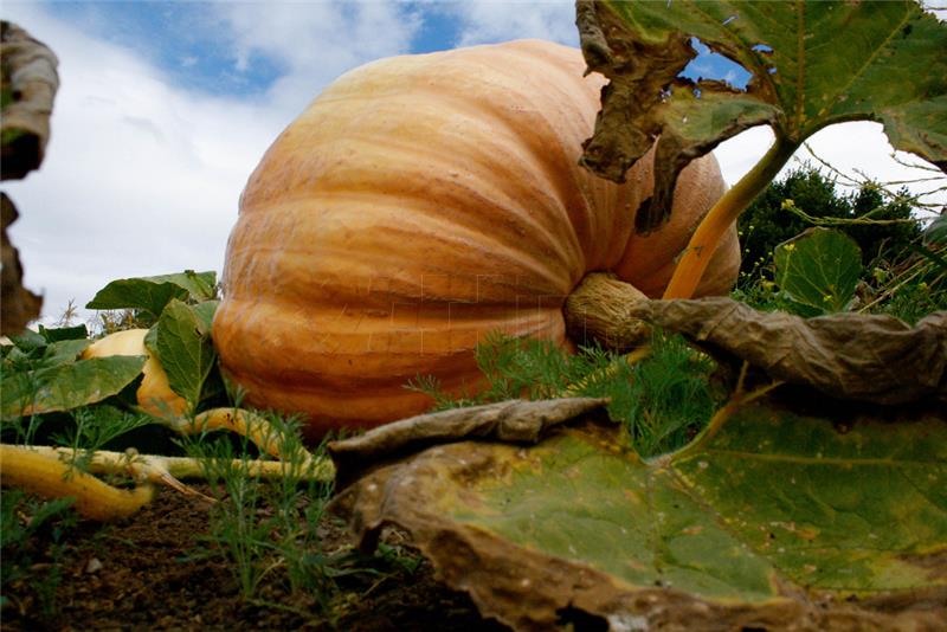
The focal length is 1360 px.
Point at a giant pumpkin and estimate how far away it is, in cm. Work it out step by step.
Location: (433, 229)
Opposite edges: (213, 335), (710, 158)
Size in pixels = sqrt((710 - 213)^2 + (335 - 158)^2) = 528 px
Actual size: about 68.4 cm
Depth = focal length * actual size / size in pixels = 1360 * 68.4 / 528 = 176.2 cm
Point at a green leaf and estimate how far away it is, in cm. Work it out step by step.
Location: (155, 291)
Opposite edges: (85, 305), (216, 283)
Size in pixels = sqrt((216 - 85)^2 + (305 - 283)^2) = 133 px
Actual size: about 19.9 cm
Depth = focal length * actual size / size in pixels = 1360 * 19.9 / 133 = 203.5 cm
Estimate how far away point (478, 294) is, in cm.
174.5
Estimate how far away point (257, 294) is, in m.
1.797
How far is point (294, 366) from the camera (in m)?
1.746
